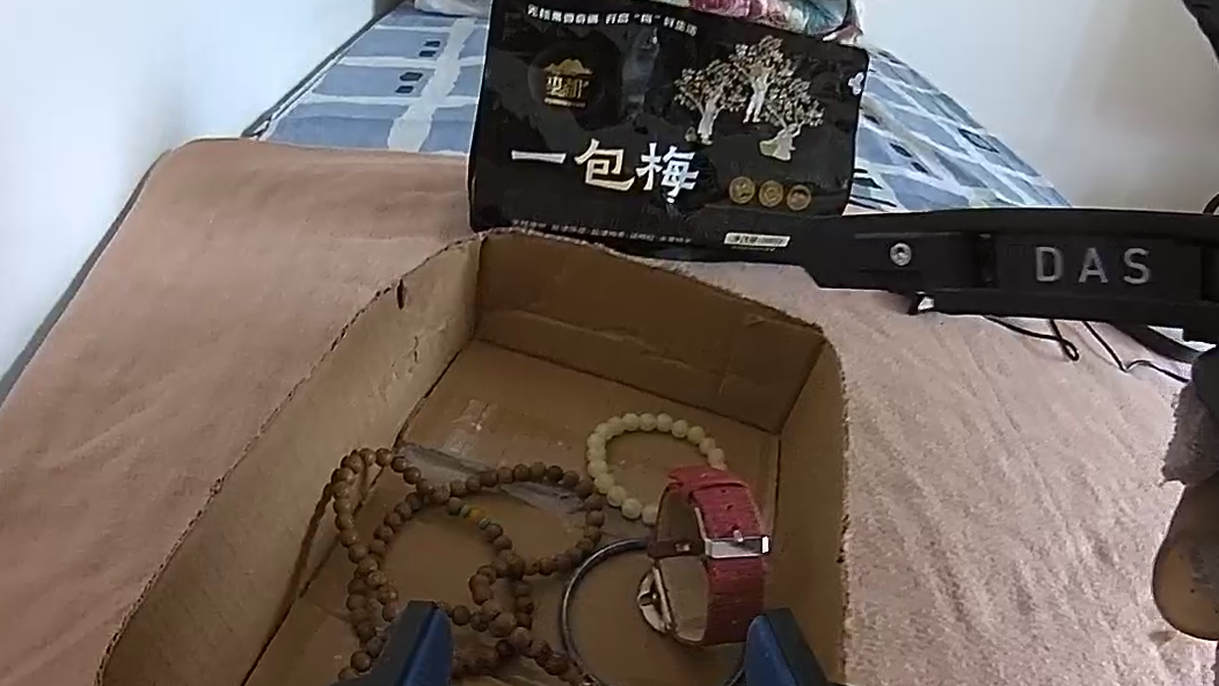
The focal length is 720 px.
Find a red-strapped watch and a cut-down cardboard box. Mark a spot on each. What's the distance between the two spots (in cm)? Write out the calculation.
Red-strapped watch: pixel (703, 590), depth ≈ 22.1 cm
Cut-down cardboard box: pixel (504, 344), depth ≈ 33.7 cm
Offset in the image plane ≈ 12.1 cm
Depth offset = 33.7 - 22.1 = 11.6 cm
Distance = √(offset in the image plane² + depth offset²) = √(12.1² + 11.6²) = 16.8 cm
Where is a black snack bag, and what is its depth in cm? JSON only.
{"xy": [633, 124], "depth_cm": 38.0}
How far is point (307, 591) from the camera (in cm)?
22.7
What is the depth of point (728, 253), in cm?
43.9
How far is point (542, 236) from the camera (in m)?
0.30
